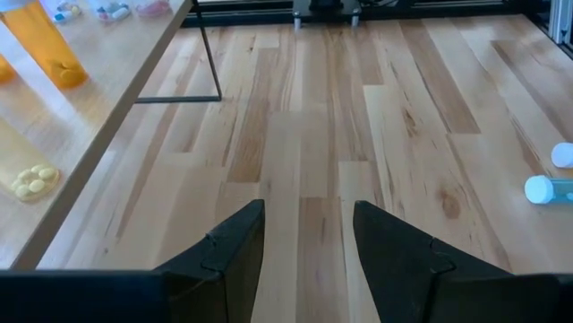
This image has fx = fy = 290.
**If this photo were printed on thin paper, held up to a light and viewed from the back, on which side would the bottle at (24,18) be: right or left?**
Right

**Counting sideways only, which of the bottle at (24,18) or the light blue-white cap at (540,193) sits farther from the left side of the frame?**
The light blue-white cap

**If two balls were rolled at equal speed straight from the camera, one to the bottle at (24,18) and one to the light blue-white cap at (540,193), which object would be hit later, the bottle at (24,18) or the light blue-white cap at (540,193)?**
The light blue-white cap

